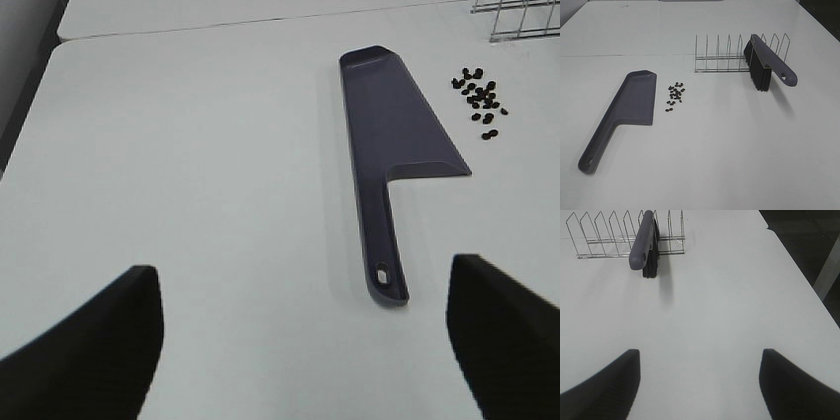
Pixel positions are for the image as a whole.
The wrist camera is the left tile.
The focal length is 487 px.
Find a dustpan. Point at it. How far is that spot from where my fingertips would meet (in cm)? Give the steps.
Where the fingertips would meet: pixel (298, 294), depth ~ 12.1 cm
Dustpan: pixel (401, 127), depth ~ 49.3 cm
Ahead = object depth - fingertip depth = 49.3 - 12.1 = 37.2 cm
Right of the fingertips ~ 10.3 cm
Down from the fingertips ~ -7.0 cm
Total distance = sqrt(ahead**2 + right**2 + down**2) = sqrt(37.2**2 + 10.3**2 + (-7.0)**2) = 39.2 cm
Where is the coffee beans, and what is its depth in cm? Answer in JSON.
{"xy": [481, 99], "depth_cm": 51.9}
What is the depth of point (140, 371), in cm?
10.5
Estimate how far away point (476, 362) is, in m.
0.10
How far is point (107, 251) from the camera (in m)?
0.41
